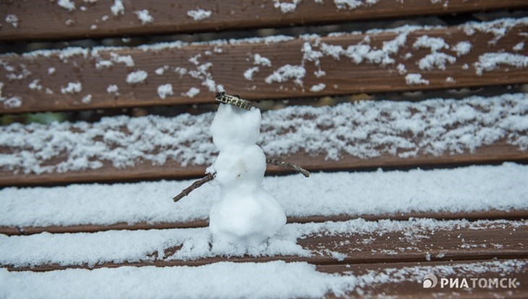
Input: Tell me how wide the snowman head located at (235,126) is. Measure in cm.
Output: 4.7
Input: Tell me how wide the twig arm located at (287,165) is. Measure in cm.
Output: 0.6
